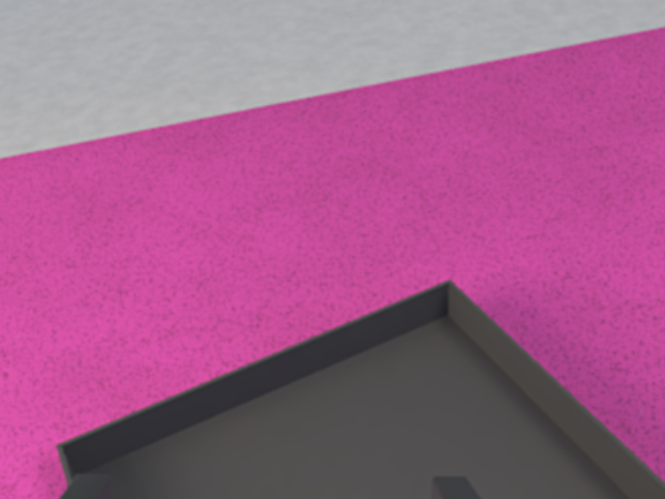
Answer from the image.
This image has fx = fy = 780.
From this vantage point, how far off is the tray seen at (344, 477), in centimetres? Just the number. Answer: 35.6
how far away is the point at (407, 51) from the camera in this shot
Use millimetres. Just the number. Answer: 2508
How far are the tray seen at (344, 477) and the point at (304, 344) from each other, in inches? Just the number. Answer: 2.7
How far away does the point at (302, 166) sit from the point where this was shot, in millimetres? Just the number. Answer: 573
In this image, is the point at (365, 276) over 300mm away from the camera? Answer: yes
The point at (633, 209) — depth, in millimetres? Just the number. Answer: 501
